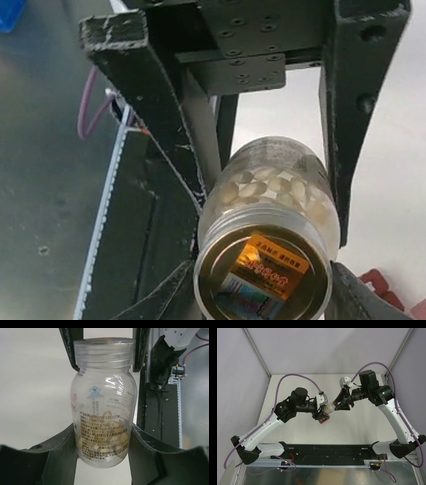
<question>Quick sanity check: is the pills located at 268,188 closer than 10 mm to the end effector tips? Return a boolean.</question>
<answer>false</answer>
